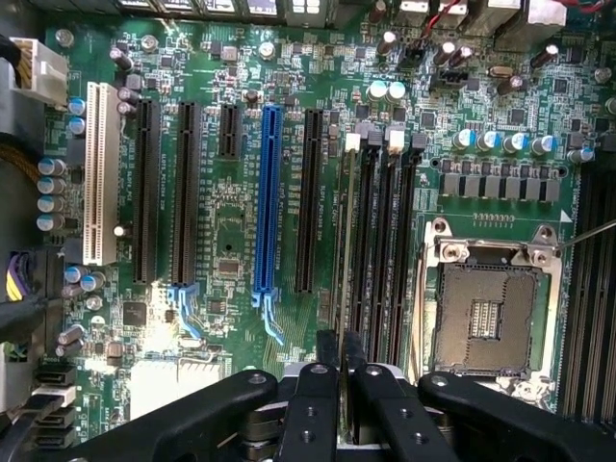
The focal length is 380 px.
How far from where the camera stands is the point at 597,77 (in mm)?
190

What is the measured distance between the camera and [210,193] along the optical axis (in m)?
0.191

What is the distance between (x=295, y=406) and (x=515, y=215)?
0.161 m

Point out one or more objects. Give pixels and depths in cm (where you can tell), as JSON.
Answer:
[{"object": "ram", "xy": [347, 250]}, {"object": "blue socket", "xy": [270, 201], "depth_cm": 18.2}, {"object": "square processor socket", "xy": [491, 313], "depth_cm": 19.6}]

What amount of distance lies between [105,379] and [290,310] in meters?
0.103

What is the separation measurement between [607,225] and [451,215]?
0.212ft

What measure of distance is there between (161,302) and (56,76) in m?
0.117

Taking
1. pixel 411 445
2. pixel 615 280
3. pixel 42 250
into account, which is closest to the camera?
pixel 411 445

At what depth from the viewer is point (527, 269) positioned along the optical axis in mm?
195

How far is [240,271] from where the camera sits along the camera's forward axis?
0.194 metres

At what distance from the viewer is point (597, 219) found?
0.193m

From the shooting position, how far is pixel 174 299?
17.9 cm

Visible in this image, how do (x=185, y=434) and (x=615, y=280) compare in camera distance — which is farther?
(x=615, y=280)

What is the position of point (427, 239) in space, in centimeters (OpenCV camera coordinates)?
(6.1, 0.2, 19.2)

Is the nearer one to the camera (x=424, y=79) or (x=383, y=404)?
(x=383, y=404)

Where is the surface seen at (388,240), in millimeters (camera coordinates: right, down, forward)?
(41, 2, 191)

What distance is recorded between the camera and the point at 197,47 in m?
0.186

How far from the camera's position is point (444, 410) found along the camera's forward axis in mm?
98
